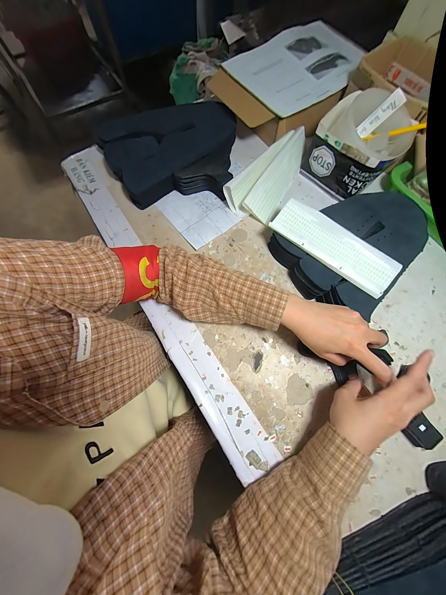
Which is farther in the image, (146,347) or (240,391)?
(240,391)

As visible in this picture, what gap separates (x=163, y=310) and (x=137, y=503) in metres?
0.239

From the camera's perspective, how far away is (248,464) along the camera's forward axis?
0.952 feet

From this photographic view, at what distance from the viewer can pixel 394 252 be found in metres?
0.347

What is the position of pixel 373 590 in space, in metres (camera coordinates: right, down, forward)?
(0.153, 0.298, 0.211)

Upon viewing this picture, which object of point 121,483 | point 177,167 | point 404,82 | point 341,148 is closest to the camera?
point 121,483

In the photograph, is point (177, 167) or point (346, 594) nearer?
point (346, 594)

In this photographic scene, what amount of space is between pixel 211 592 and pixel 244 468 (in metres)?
0.107

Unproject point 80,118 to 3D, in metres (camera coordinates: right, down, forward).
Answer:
(-1.264, -1.590, 1.838)

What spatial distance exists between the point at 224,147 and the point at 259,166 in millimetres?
89

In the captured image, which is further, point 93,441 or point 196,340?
point 196,340

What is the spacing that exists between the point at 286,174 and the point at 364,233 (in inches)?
7.71

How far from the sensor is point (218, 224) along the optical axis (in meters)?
0.412

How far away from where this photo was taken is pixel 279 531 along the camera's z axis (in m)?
0.226

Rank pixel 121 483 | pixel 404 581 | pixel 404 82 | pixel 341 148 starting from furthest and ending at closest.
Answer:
pixel 404 82 > pixel 341 148 > pixel 404 581 > pixel 121 483

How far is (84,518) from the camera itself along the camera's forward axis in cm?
14.2

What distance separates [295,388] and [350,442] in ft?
0.326

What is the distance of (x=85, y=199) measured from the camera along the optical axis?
17.11 inches

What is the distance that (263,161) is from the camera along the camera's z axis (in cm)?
40.8

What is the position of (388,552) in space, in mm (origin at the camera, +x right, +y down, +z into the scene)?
(185, 286, 233)

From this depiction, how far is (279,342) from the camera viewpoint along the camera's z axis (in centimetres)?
34.5

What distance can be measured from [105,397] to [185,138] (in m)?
0.500

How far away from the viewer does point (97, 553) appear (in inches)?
5.47
